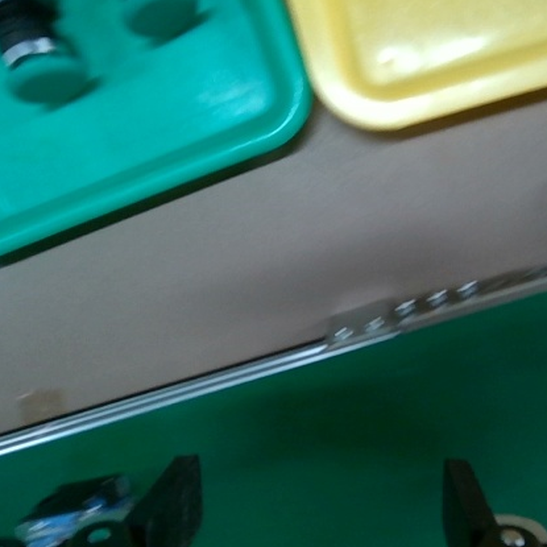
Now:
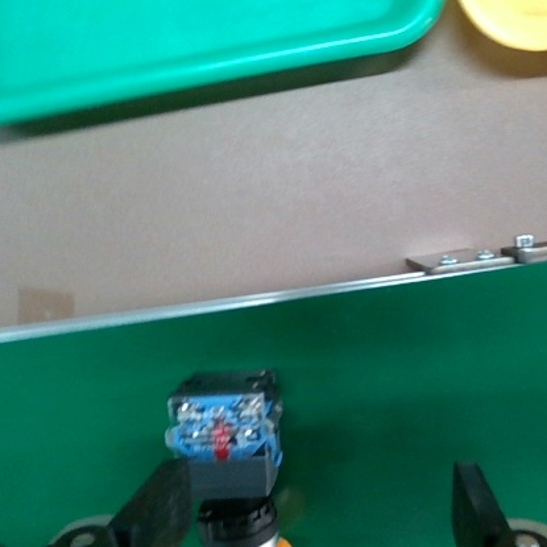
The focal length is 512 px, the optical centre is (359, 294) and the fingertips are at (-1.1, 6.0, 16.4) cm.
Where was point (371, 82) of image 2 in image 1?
[271, 168]
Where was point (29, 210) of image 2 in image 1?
[10, 328]
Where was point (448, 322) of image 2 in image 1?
[350, 390]
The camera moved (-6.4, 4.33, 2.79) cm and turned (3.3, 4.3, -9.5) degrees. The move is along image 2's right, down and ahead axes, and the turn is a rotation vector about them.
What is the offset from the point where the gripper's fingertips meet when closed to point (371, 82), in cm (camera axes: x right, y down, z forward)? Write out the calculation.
Match in image 1: (271, 168)
Lens distortion: small
Corrected for the turn = (271, 168) rotated by (-3.3, -4.3, 9.5) degrees = (252, 181)
Parallax in x = 252 − 371 = -119 px
Pixels from centre = 252 − 359 = -107 px
Depth = (focal length × move right − pixels from centre × move ahead) / parallax = (512 × (-6.4) − (-107) × 2.79) / (-119) = (-3276.8 − (-298.53)) / (-119) = -2978.27 / (-119) = 25.0 cm
Right of the camera = (x − centre x) × depth / focal length = (371 − 359) × 25.0 / 512 = 0.6 cm
Down from the camera = (y − centre y) × depth / focal length = (82 − 294) × 25.0 / 512 = -10.4 cm
From the fingertips = (right, down, depth) − fingertips = (0.6, -10.4, 25.0) − (-1.1, 6.0, 16.4) = (1.7, -16.4, 8.6) cm
Between the fingers? no
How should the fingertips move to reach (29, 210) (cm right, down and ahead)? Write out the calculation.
Match in image 1: (10, 328)
Lens distortion: small
Corrected for the turn = (10, 328) rotated by (-3.3, -4.3, 9.5) degrees = (-54, 295)
Parallax in y = 295 − 210 = 85 px
Pixels from centre = 295 − 294 = 1 px
Depth = (focal length × move down − pixels from centre × move ahead) / parallax = (512 × 4.33 − 1 × 2.79) / 85 = (2216.96 − 2.79) / 85 = 2214.17 / 85 = 26.0 cm
Right of the camera ≈ -16.9 cm
Down from the camera ≈ -4.4 cm
From the fingertips = (right, down, depth) − fingertips = (-16.9, -4.4, 26.0) − (-1.1, 6.0, 16.4) = (-15.8, -10.4, 9.6) cm
Between the fingers? no
